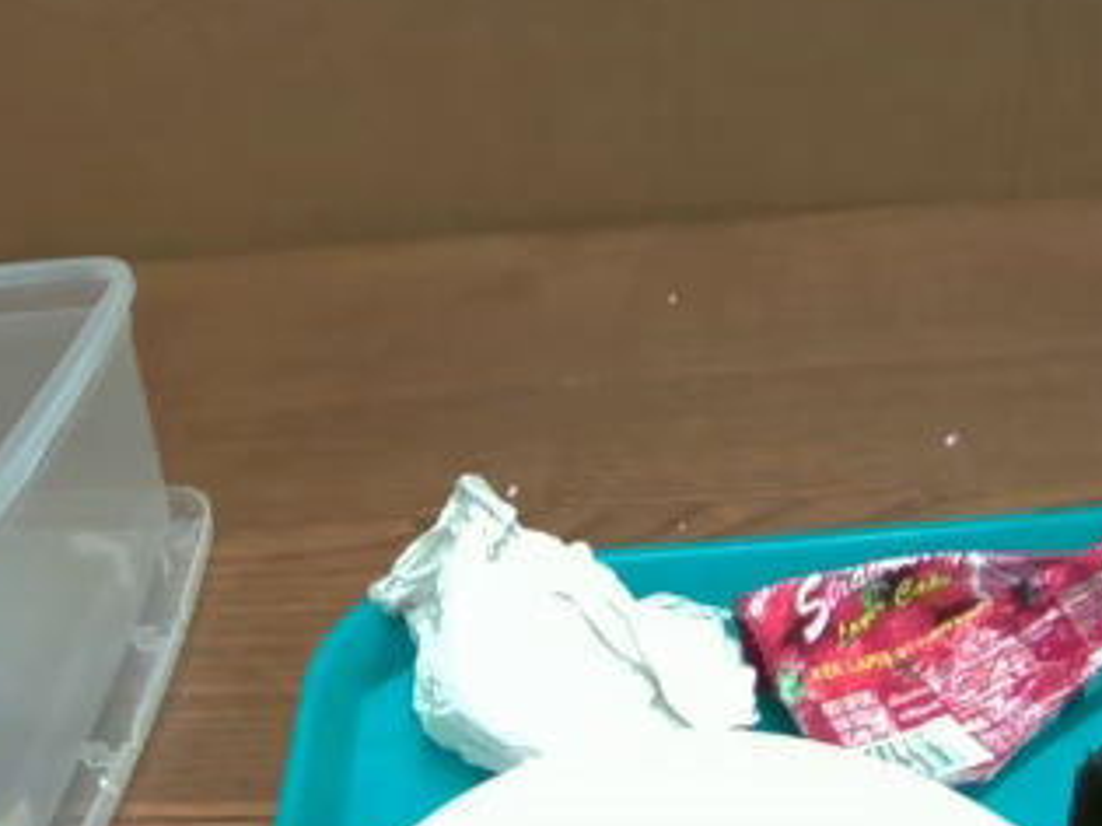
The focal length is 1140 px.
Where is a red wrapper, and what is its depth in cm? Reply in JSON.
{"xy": [928, 656], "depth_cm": 30.3}
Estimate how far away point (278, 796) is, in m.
0.306
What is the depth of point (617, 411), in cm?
45.6
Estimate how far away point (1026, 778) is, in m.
0.284
